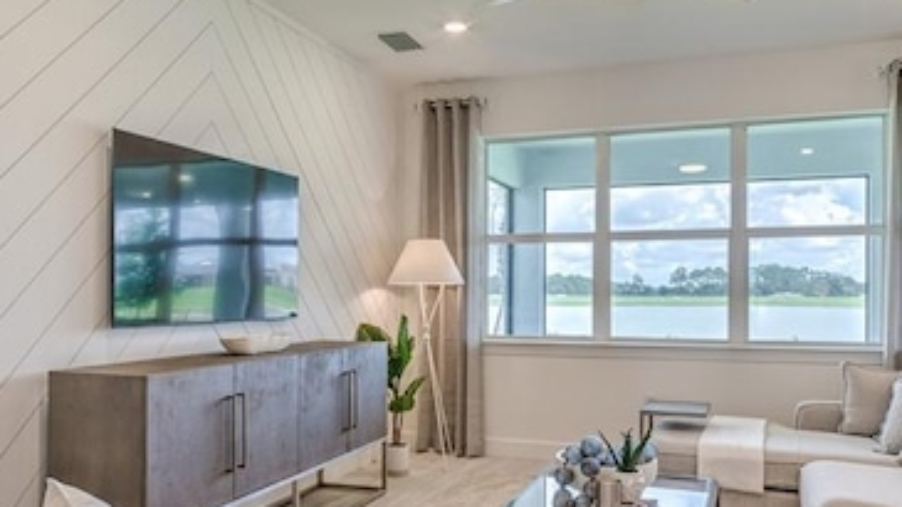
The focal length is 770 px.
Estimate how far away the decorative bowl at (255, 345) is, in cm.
357.6
